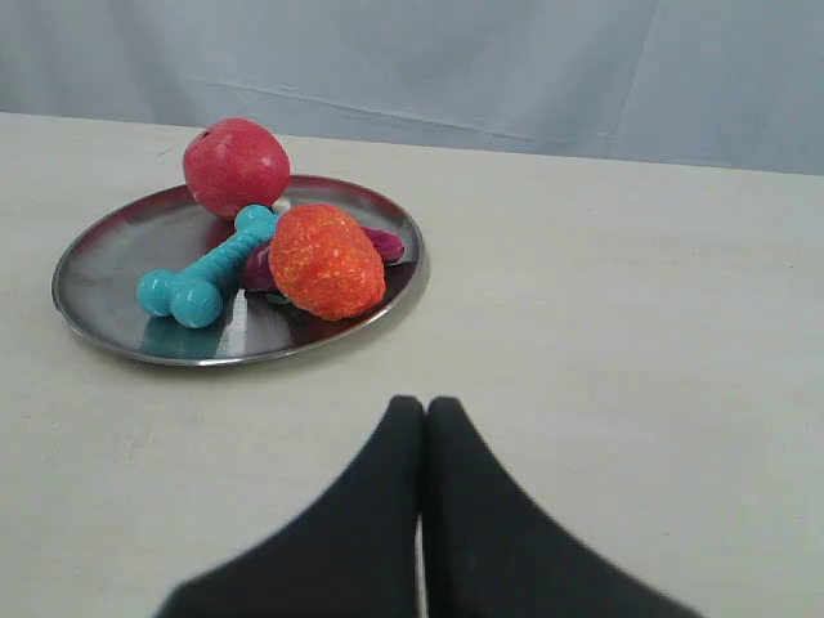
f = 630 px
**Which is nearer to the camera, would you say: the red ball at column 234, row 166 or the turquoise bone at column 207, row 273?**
the turquoise bone

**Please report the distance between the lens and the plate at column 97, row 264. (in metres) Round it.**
0.47 m

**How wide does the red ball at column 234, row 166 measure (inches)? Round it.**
3 in

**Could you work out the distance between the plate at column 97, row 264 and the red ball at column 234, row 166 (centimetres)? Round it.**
13 cm

